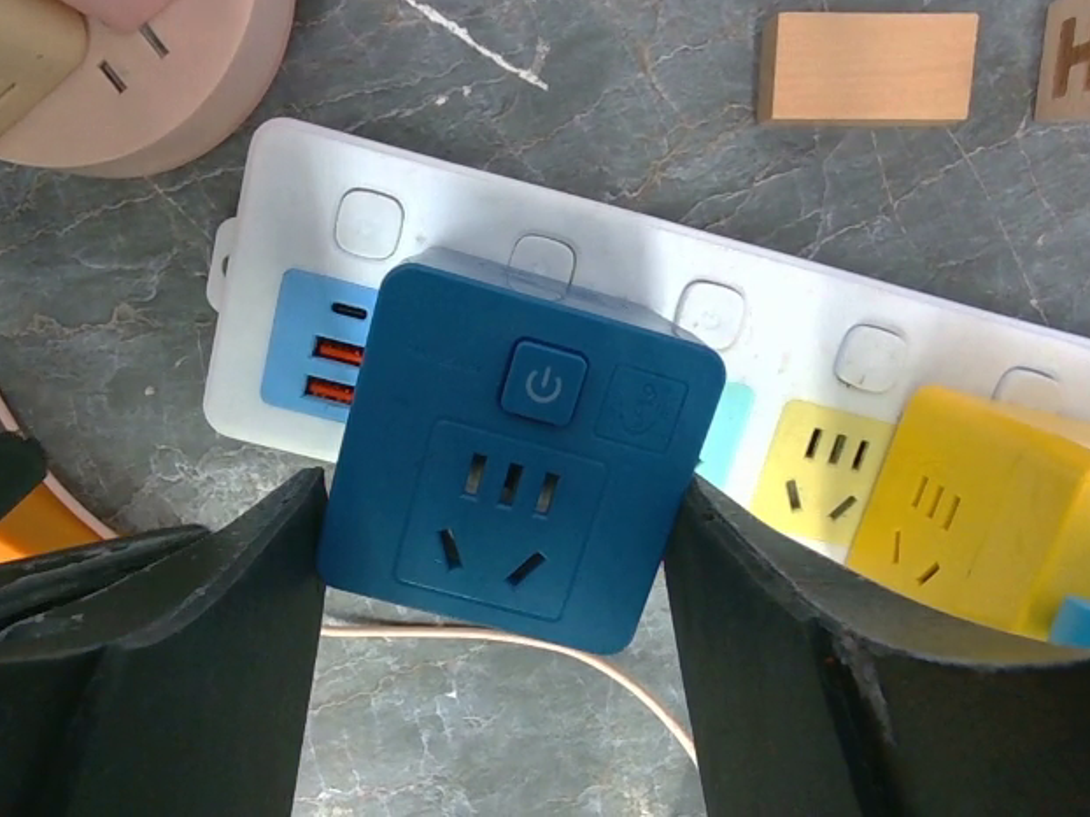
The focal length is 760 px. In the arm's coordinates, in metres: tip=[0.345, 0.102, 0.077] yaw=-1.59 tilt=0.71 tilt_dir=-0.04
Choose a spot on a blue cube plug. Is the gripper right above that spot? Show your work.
Blue cube plug: at (535, 404)
Going straight down, the gripper lands at: (499, 483)
Error right in the image ≈ 0.006 m
Error up in the image ≈ 0.021 m
Image right, in the arm's axes = (cos(yaw), sin(yaw)) = (cos(-1.59), sin(-1.59)) = (-0.019, -1.000)
Image up, in the arm's axes = (-sin(yaw), cos(yaw)) = (1.000, -0.019)
Move = error right × image right + error up × image up = 0.006 × (-0.019, -1.000) + 0.021 × (1.000, -0.019) = (0.021, -0.006) m
Target = tip + move = (0.345, 0.102) + (0.021, -0.006) = (0.366, 0.096) m
Distance to move = √(0.021² + (-0.006)²) = 0.022 m
Lined up (within 0.02 m)? 0.022 ≥ 0.02, so no
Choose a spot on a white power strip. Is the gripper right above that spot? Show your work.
White power strip: at (829, 339)
Going straight down, the gripper lands at: (499, 483)
Error right in the image ≈ 0.080 m
Error up in the image ≈ 0.026 m
Image right, in the arm's axes = (cos(yaw), sin(yaw)) = (cos(-1.59), sin(-1.59)) = (-0.019, -1.000)
Image up, in the arm's axes = (-sin(yaw), cos(yaw)) = (1.000, -0.019)
Move = error right × image right + error up × image up = 0.080 × (-0.019, -1.000) + 0.026 × (1.000, -0.019) = (0.024, -0.080) m
Target = tip + move = (0.345, 0.102) + (0.024, -0.080) = (0.369, 0.022) m
Distance to move = √(0.024² + (-0.080)²) = 0.084 m
Lined up (within 0.02 m)? 0.084 ≥ 0.02, so no
